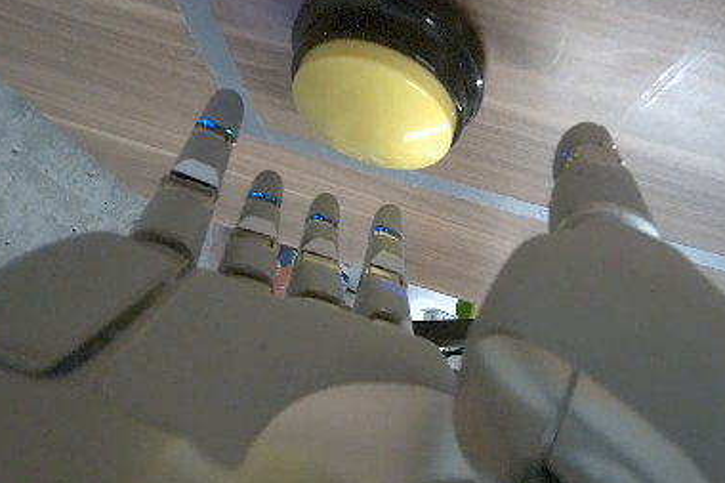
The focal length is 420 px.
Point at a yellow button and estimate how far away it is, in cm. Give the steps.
Location: (371, 98)
Edge pixels: (296, 73), (453, 136)
Span in the image = √((453 - 296)² + (136 - 73)²) = 169 px
Actual span ≈ 6.7 cm
Distance from the camera = focal length × actual span / span in the image = 420 × 6.7 / 169 = 16.7 cm
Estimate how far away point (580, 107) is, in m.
0.185
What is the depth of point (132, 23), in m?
0.228
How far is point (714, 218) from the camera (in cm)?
22.3
